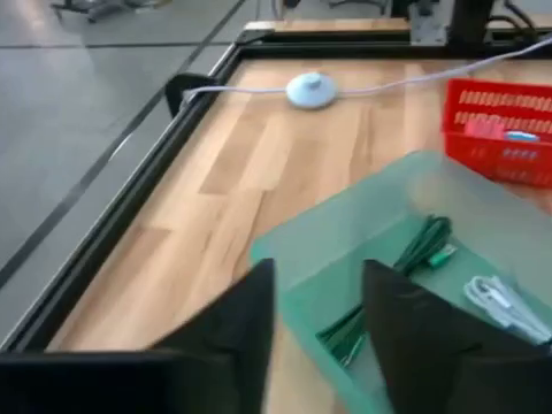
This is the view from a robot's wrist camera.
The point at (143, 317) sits 31 centimetres from the camera.
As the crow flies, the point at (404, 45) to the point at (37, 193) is 181 centimetres.
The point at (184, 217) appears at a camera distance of 38 centimetres.
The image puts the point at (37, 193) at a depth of 179 centimetres.
